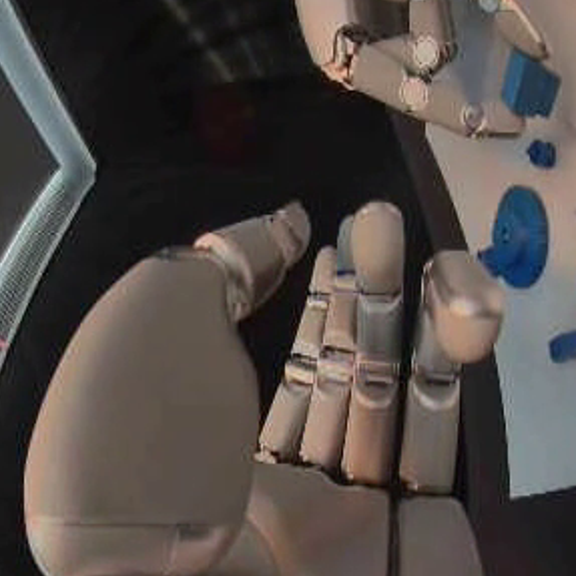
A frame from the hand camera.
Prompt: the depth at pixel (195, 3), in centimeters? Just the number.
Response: 93.6

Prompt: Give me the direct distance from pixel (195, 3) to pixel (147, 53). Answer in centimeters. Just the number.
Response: 36.5

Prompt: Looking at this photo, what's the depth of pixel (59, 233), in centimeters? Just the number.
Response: 109.4

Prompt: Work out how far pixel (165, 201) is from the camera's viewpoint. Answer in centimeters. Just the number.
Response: 107.5

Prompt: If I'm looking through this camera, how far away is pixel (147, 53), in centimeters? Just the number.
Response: 110.4

